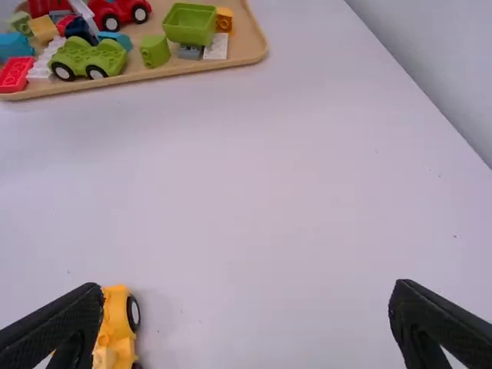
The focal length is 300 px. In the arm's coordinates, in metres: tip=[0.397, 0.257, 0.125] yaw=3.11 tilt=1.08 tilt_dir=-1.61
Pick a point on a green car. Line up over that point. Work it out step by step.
Green car: pixel (88, 58)
Spot straight below the gripper: (248, 359)
Gap right in the image ≈ -0.209 m
Gap up in the image ≈ 0.343 m
Image right, in the arm's axes = (cos(yaw), sin(yaw)) = (cos(3.11), sin(3.11)) = (-1.000, 0.032)
Image up, in the arm's axes = (-sin(yaw), cos(yaw)) = (-0.032, -1.000)
Move = gap right * image right + gap up * image up = -0.209 * (-1.000, 0.032) + 0.343 * (-0.032, -1.000) = (0.198, -0.350) m
New position = tip + move = (0.397, 0.257) + (0.198, -0.350) = (0.595, -0.093) m
Distance to move = sqrt(0.198^2 + (-0.350)^2) = 0.402 m
Lined up to begin with (within 0.02 m)? 0.402 >= 0.02, so no
